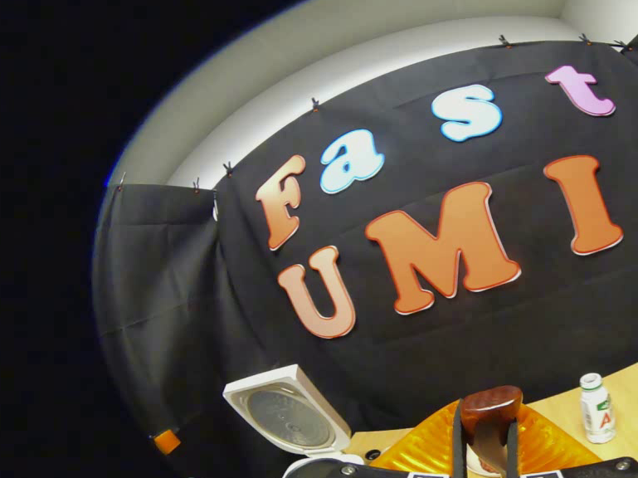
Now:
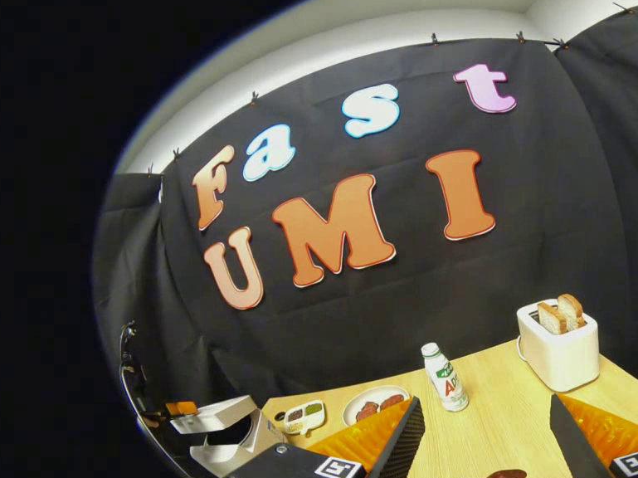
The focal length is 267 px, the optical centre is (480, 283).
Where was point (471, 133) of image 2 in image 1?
[582, 136]
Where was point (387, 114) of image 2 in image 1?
[488, 116]
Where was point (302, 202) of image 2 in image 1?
[403, 215]
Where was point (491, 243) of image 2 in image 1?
[619, 257]
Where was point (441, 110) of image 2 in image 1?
[544, 113]
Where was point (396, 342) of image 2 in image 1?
[522, 370]
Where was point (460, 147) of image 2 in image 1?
[576, 152]
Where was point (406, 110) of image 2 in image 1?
[508, 112]
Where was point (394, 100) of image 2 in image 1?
[491, 101]
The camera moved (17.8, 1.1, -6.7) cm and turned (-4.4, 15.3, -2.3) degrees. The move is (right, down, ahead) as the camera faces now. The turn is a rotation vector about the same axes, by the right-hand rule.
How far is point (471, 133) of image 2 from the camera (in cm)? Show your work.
Match in image 1: (582, 136)
Lens distortion: too large to triangulate
Estimated depth ≈ 73.4 cm
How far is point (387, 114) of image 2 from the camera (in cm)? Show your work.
Match in image 1: (488, 116)
Lens distortion: too large to triangulate
Estimated depth ≈ 66.5 cm
